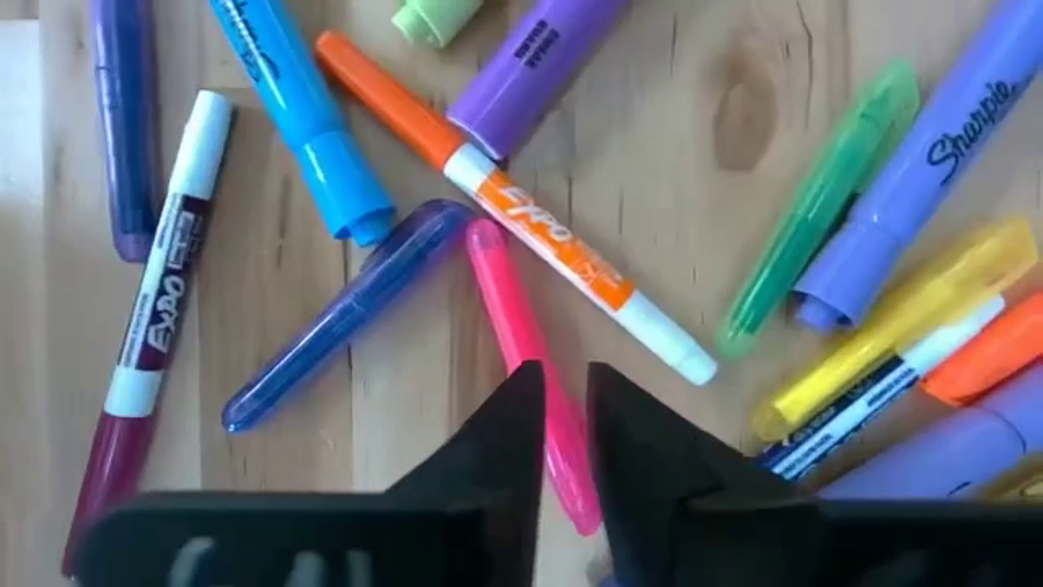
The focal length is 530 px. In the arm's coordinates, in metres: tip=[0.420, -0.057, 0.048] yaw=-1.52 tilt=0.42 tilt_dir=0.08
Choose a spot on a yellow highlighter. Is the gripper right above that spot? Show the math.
Yellow highlighter: at (994, 255)
Going straight down, the gripper lands at: (564, 377)
Offset right in the picture ≈ 0.110 m
Offset up in the picture ≈ 0.031 m
Picture right, in the arm's axes = (cos(yaw), sin(yaw)) = (cos(-1.52), sin(-1.52)) = (0.051, -0.999)
Picture up, in the arm's axes = (-sin(yaw), cos(yaw)) = (0.999, 0.051)
Move = offset right × picture right + offset up × picture up = 0.110 × (0.051, -0.999) + 0.031 × (0.999, 0.051) = (0.037, -0.108) m
New position = tip + move = (0.420, -0.057) + (0.037, -0.108) = (0.457, -0.165) m
Distance to move = √(0.037² + (-0.108)²) = 0.114 m
Lined up (within 0.02 m)? 0.114 ≥ 0.02, so no
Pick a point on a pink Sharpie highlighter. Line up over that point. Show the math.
Pink Sharpie highlighter: at (512, 317)
Going straight down, the gripper lands at: (564, 377)
Offset right in the picture ≈ -0.014 m
Offset up in the picture ≈ 0.017 m
Picture right, in the arm's axes = (cos(yaw), sin(yaw)) = (cos(-1.52), sin(-1.52)) = (0.051, -0.999)
Picture up, in the arm's axes = (-sin(yaw), cos(yaw)) = (0.999, 0.051)
Move = offset right × picture right + offset up × picture up = -0.014 × (0.051, -0.999) + 0.017 × (0.999, 0.051) = (0.016, 0.015) m
New position = tip + move = (0.420, -0.057) + (0.016, 0.015) = (0.436, -0.042) m
Distance to move = √(0.016² + 0.015²) = 0.022 m
Already lined up (within 0.02 m)? 0.022 ≥ 0.02, so no
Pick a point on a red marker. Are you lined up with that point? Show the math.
Red marker: at (121, 434)
Going straight down, the gripper lands at: (564, 377)
Offset right in the picture ≈ -0.119 m
Offset up in the picture ≈ -0.014 m
Picture right, in the arm's axes = (cos(yaw), sin(yaw)) = (cos(-1.52), sin(-1.52)) = (0.051, -0.999)
Picture up, in the arm's axes = (-sin(yaw), cos(yaw)) = (0.999, 0.051)
Move = offset right × picture right + offset up × picture up = -0.119 × (0.051, -0.999) + (-0.014) × (0.999, 0.051) = (-0.020, 0.118) m
New position = tip + move = (0.420, -0.057) + (-0.020, 0.118) = (0.400, 0.061) m
Distance to move = √((-0.020)² + 0.118²) = 0.120 m
Lined up (within 0.02 m)? 0.120 ≥ 0.02, so no
